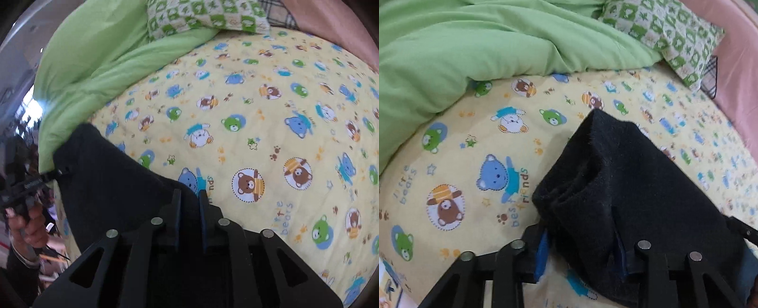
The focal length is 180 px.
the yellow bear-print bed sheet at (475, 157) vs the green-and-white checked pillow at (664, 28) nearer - The yellow bear-print bed sheet
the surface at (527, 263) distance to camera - 6.7 cm
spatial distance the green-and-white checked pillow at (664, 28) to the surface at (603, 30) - 18.9 cm
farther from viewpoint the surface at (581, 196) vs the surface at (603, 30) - The surface at (603, 30)
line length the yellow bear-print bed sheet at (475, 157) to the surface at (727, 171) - 50.0 cm
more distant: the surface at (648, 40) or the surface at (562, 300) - The surface at (648, 40)
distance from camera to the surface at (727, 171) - 30.3 cm
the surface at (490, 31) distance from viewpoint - 14.5 cm
